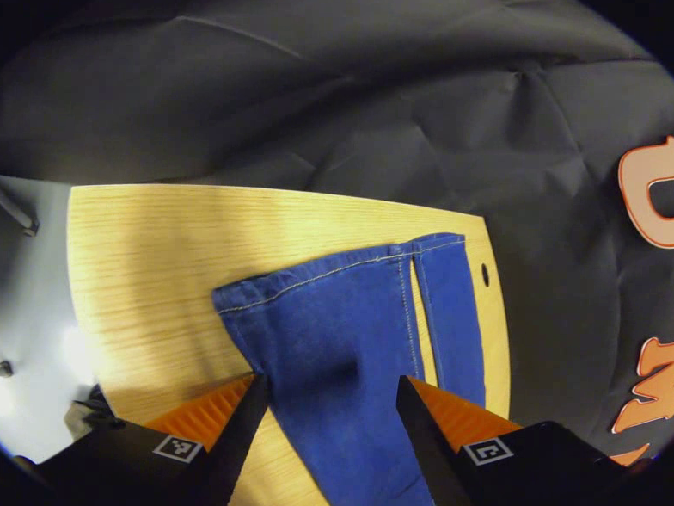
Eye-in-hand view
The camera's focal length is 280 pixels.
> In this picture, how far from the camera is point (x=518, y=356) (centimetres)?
65.8cm
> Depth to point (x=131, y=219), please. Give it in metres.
0.112m
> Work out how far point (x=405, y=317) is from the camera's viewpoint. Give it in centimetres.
26.3cm
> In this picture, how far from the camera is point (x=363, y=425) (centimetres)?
18.1cm
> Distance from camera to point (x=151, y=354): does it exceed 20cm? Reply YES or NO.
NO
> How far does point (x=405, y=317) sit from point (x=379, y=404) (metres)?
0.101m
